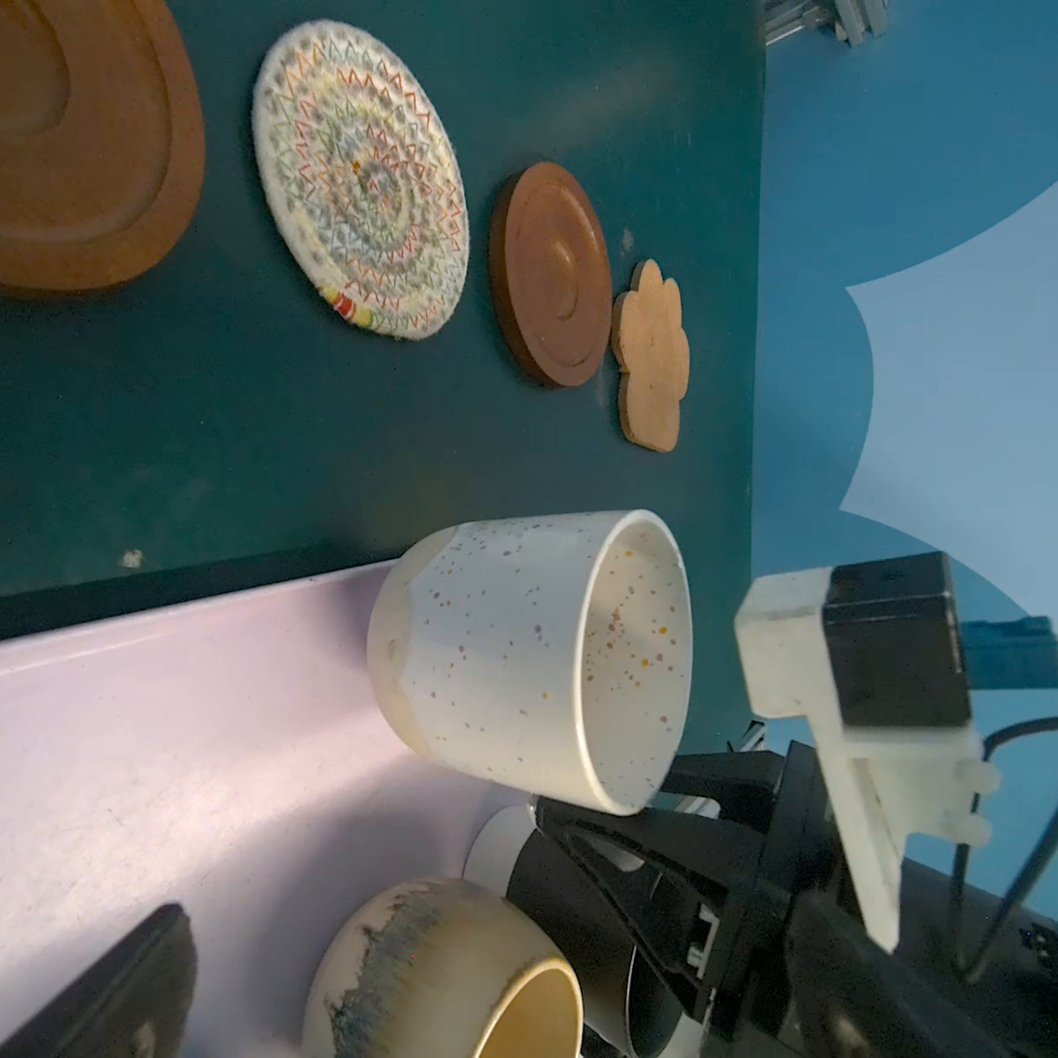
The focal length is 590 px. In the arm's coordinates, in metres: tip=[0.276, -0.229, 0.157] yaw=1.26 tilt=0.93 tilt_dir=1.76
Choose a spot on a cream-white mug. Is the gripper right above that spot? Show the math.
Cream-white mug: pixel (532, 637)
Going straight down, the gripper lands at: (135, 736)
Offset right in the picture ≈ 0.067 m
Offset up in the picture ≈ 0.031 m
Picture right, in the arm's axes = (cos(yaw), sin(yaw)) = (cos(1.26), sin(1.26)) = (0.306, 0.952)
Picture up, in the arm's axes = (-sin(yaw), cos(yaw)) = (-0.952, 0.306)
Move = offset right × picture right + offset up × picture up = 0.067 × (0.306, 0.952) + 0.031 × (-0.952, 0.306) = (-0.009, 0.073) m
Target = tip + move = (0.276, -0.229) + (-0.009, 0.073) = (0.267, -0.156) m
Distance to move = √((-0.009)² + 0.073²) = 0.074 m
Lined up (within 0.02 m)? 0.074 ≥ 0.02, so no
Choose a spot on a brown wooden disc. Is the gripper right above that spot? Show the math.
Brown wooden disc: pixel (550, 273)
Going straight down, the gripper lands at: (135, 736)
Offset right in the picture ≈ 0.210 m
Offset up in the picture ≈ 0.191 m
Picture right, in the arm's axes = (cos(yaw), sin(yaw)) = (cos(1.26), sin(1.26)) = (0.306, 0.952)
Picture up, in the arm's axes = (-sin(yaw), cos(yaw)) = (-0.952, 0.306)
Move = offset right × picture right + offset up × picture up = 0.210 × (0.306, 0.952) + 0.191 × (-0.952, 0.306) = (-0.118, 0.258) m
Target = tip + move = (0.276, -0.229) + (-0.118, 0.258) = (0.158, 0.029) m
Distance to move = √((-0.118)² + 0.258²) = 0.284 m
Lined up (within 0.02 m)? 0.284 ≥ 0.02, so no
